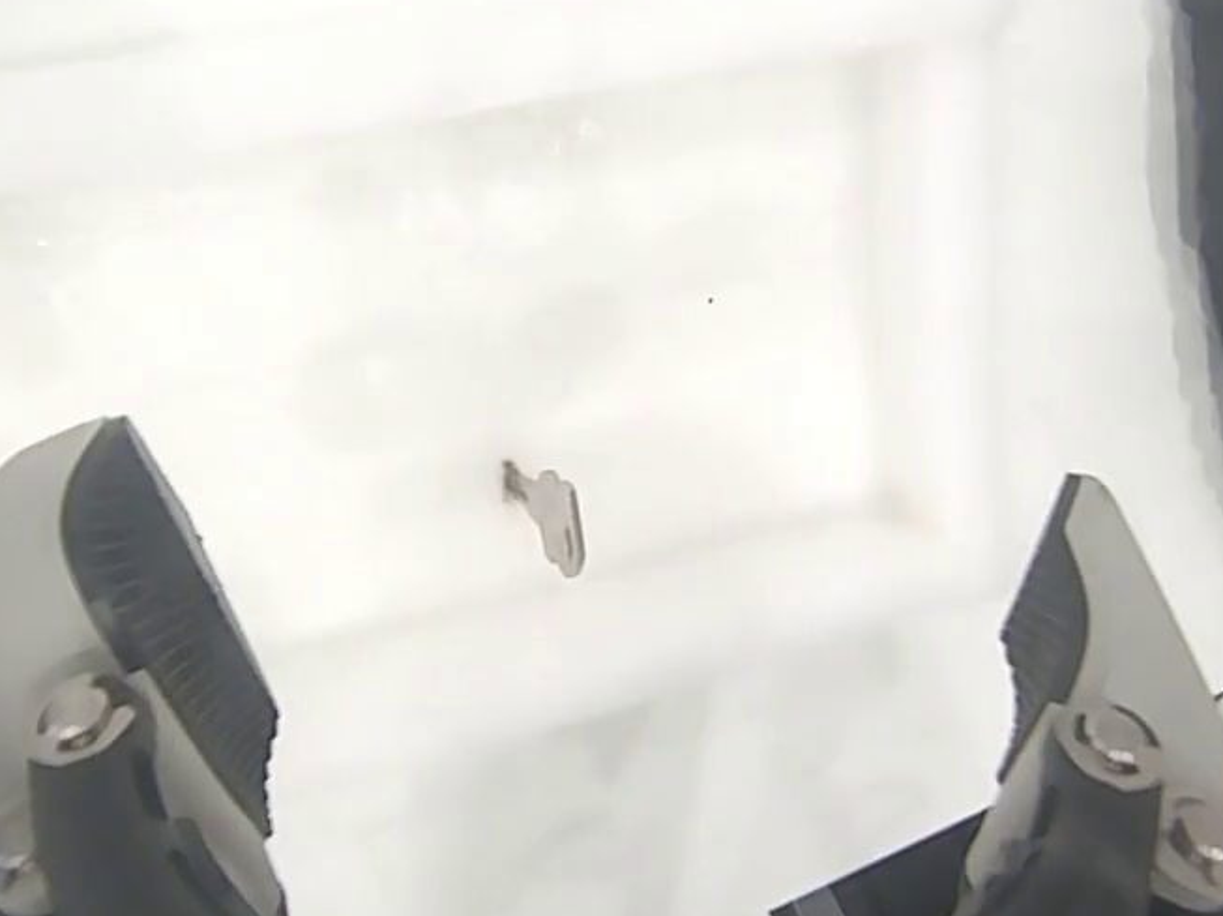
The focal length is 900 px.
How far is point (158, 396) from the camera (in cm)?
20.8
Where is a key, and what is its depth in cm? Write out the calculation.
Pixel: (547, 512)
Opposite edges: (516, 462), (585, 556)
Apparent size = sqrt((585 - 516)^2 + (556 - 462)^2) = 117 px
Real size: about 3.0 cm
Depth = focal length * real size / apparent size = 900 * 3.0 / 117 = 23.1 cm
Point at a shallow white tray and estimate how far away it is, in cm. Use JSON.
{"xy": [931, 152], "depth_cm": 19.9}
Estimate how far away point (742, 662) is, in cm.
23.5
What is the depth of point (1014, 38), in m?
0.24
